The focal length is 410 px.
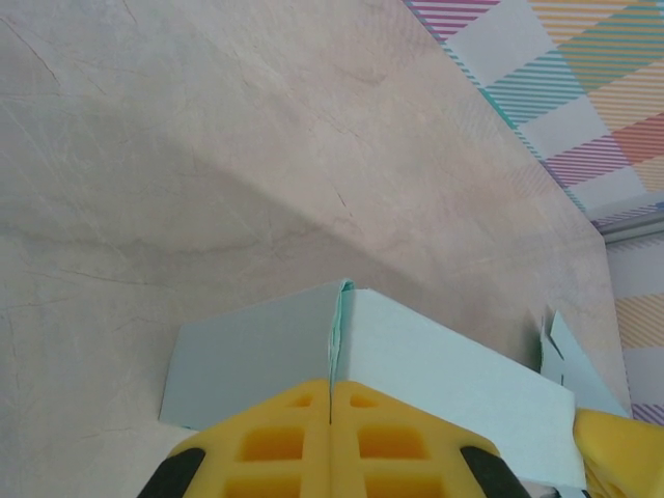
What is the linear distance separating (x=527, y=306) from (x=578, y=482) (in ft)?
0.886

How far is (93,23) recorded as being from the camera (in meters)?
0.182

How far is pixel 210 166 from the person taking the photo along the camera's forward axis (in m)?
0.205

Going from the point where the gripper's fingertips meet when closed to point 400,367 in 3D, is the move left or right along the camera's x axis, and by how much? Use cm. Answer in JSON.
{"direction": "right", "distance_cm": 1.9}

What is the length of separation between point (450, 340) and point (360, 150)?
0.193m

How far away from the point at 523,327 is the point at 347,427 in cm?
38.8

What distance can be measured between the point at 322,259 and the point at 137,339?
0.112 meters

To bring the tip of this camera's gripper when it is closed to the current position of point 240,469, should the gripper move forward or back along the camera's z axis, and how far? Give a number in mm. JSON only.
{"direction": "back", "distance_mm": 35}

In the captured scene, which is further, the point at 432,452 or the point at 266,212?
the point at 266,212

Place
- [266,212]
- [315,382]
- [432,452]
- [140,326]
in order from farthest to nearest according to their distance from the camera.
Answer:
[266,212]
[140,326]
[315,382]
[432,452]

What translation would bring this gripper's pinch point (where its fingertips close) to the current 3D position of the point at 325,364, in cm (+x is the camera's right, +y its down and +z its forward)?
(-0.1, -0.7, 0.8)

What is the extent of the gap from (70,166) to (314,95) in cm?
16.2

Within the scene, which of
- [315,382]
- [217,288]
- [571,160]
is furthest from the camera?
[571,160]

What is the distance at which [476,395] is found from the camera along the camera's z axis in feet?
0.430

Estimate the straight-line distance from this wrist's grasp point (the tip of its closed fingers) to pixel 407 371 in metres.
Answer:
0.028

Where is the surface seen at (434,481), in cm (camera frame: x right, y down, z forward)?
(1.5, 3.3, 5.8)

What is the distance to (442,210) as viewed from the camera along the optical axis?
0.351m

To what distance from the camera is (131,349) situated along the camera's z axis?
0.528ft

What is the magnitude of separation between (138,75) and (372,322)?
16.6 centimetres

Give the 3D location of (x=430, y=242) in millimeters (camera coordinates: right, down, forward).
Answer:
(83, -6, 326)

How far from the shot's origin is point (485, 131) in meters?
0.456

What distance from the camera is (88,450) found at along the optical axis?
143 millimetres

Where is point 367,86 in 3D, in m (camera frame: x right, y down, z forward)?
(0.033, -0.129, 0.319)

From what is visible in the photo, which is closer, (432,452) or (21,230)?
(432,452)

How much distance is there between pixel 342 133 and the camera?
0.284 meters

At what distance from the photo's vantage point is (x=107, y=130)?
0.175 meters

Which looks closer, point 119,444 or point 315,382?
point 315,382
